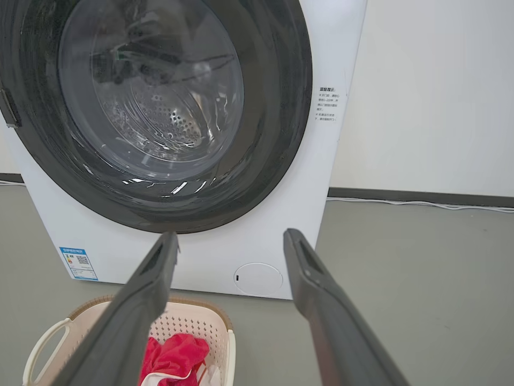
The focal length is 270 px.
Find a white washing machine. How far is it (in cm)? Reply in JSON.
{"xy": [173, 98], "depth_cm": 44.6}
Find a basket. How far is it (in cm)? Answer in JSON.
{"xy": [191, 317], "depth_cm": 49.2}
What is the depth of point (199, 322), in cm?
49.1
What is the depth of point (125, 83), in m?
0.442
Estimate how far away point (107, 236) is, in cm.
59.5
